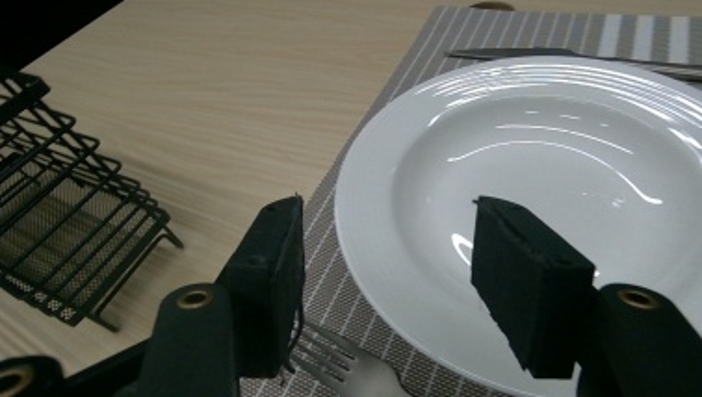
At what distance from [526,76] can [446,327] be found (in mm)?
176

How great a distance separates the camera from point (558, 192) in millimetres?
231

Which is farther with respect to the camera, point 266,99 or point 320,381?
point 266,99

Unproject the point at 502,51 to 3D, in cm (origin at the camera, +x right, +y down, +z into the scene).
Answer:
(12.4, -12.1, 32.9)

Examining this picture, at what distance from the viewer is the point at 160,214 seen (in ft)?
0.83

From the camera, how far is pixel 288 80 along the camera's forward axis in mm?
376

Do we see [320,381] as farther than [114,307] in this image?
No

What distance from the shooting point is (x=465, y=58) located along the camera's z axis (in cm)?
33.9

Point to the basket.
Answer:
[45, 229]

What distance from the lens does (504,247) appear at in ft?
0.27

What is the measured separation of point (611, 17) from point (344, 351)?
344mm

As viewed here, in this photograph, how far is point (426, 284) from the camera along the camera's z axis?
18.9 centimetres

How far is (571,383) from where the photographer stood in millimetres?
146

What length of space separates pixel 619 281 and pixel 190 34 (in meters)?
0.50

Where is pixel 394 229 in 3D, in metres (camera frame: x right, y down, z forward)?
(0.023, 0.016, 0.212)

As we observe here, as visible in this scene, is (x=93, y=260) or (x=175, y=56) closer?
(x=93, y=260)

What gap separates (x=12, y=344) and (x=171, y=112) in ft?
0.73

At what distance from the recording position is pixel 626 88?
0.23 m
